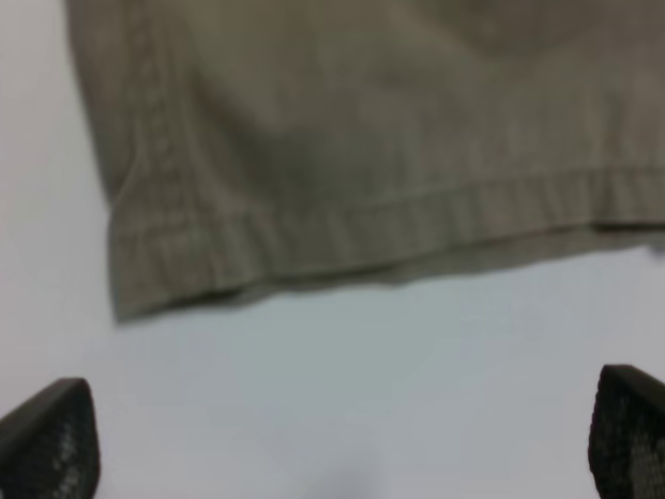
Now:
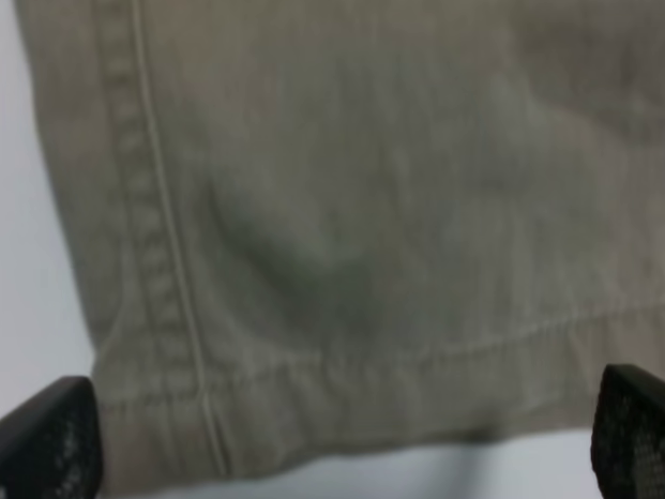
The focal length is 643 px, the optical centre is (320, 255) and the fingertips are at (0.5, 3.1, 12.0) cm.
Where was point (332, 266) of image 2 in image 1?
[282, 134]
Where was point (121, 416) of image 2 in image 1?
[133, 244]
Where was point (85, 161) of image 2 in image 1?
[107, 54]
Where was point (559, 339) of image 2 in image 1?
[449, 202]
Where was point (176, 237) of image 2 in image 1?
[173, 106]
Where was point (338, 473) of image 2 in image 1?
[291, 304]
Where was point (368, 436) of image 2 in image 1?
[312, 268]
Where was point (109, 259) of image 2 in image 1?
[123, 127]
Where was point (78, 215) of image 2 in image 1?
[101, 95]
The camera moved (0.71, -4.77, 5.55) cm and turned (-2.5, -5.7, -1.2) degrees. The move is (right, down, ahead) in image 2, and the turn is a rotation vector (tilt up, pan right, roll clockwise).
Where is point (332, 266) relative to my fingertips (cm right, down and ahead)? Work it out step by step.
Match in image 1: (282, 134)
Lens distortion: small
With the camera's turn undone = (282, 134) rotated by (2.5, 5.7, 1.2) degrees = (349, 105)
Parallax in y = 105 - 266 = -161 px
Pixels from centre = 105 - 255 = -150 px
Depth = (focal length · move down - pixels from centre · move ahead) / parallax = (643 · (-4.77) - (-150) · 5.55) / (-161) = (-3067.11 - (-832.5)) / (-161) = -2234.61 / (-161) = 13.9 cm
Right of the camera = (x - centre x) · depth / focal length = (332 - 320) · 13.9 / 643 = 0.3 cm
Down from the camera = (y - centre y) · depth / focal length = (266 - 255) · 13.9 / 643 = 0.2 cm
Offset = (right, down, depth) - fingertips = (0.3, 0.2, 13.9) - (0.5, 3.1, 12.0) = (-0.2, -2.9, 1.9) cm
Would the fingertips close on that exact spot? no
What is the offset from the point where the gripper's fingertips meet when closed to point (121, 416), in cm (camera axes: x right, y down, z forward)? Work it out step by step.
Match in image 1: (133, 244)
Lens distortion: small
With the camera's turn undone = (133, 244) rotated by (2.5, 5.7, 1.2) degrees = (201, 213)
Parallax in y = 213 - 416 = -203 px
Pixels from centre = 213 - 255 = -42 px
Depth = (focal length · move down - pixels from centre · move ahead) / parallax = (643 · (-4.77) - (-42) · 5.55) / (-203) = (-3067.11 - (-233.1)) / (-203) = -2834.01 / (-203) = 14.0 cm
Right of the camera = (x - centre x) · depth / focal length = (121 - 320) · 14.0 / 643 = -4.3 cm
Down from the camera = (y - centre y) · depth / focal length = (416 - 255) · 14.0 / 643 = 3.5 cm
Offset = (right, down, depth) - fingertips = (-4.3, 3.5, 14.0) - (0.5, 3.1, 12.0) = (-4.8, 0.4, 2.0) cm
Would the fingertips close on that exact spot? no
